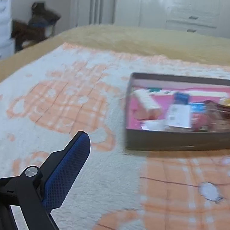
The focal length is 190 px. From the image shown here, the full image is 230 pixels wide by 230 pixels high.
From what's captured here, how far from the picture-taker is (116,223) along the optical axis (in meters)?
0.172

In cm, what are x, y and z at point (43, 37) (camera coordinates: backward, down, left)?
(-158.8, -68.6, 72.7)

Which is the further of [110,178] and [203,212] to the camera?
[110,178]

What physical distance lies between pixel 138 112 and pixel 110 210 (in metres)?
0.206

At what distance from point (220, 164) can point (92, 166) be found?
0.181 m

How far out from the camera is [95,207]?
18.9 centimetres

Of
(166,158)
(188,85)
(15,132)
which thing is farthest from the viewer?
(188,85)

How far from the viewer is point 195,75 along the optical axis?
517 millimetres

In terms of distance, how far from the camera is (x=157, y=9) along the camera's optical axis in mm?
2313

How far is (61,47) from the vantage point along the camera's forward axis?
0.742m

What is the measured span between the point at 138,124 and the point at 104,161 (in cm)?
10.5

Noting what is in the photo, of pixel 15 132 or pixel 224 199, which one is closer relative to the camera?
pixel 224 199

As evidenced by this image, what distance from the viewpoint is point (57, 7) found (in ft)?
8.441

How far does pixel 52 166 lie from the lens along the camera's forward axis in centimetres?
8.4

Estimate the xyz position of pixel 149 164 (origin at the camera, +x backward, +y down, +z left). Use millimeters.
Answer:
(-246, 68, -44)

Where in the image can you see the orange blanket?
[179, 206]

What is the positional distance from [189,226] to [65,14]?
346.3cm

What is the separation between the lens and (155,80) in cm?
44.2
